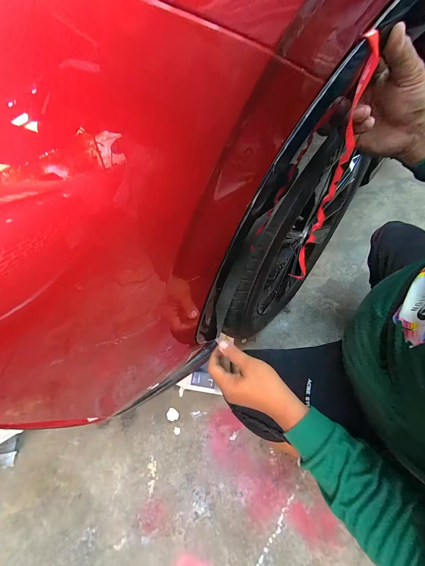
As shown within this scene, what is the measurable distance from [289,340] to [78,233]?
0.80m

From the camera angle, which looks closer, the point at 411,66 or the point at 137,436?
the point at 411,66

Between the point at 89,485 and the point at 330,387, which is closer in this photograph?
the point at 330,387

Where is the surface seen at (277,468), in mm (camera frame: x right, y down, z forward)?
(189, 538, 711)

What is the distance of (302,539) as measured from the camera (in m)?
0.63

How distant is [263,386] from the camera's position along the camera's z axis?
0.37m

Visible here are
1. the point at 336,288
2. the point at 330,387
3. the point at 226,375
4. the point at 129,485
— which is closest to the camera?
the point at 226,375

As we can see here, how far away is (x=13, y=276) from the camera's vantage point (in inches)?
13.66

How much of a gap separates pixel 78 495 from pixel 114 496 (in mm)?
106

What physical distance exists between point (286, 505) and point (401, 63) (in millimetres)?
931

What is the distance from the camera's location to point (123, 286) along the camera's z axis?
1.432 ft

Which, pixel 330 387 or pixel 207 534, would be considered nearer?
pixel 330 387

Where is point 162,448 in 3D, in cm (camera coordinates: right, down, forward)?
(-15.5, 50.8, 75.3)

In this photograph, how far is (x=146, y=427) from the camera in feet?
2.58

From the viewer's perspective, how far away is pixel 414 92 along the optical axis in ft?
0.93

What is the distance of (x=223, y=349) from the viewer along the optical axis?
41.4 cm

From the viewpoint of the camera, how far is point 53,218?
1.138 feet

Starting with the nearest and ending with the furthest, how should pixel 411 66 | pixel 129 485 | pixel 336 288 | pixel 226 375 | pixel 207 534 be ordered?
pixel 411 66, pixel 226 375, pixel 207 534, pixel 129 485, pixel 336 288

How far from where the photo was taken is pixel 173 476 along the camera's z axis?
0.72 metres

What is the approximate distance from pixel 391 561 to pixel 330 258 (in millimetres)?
1003

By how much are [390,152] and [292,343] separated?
2.322 feet

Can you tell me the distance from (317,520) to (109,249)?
0.84 metres

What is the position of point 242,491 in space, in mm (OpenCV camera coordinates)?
(83, 585, 688)
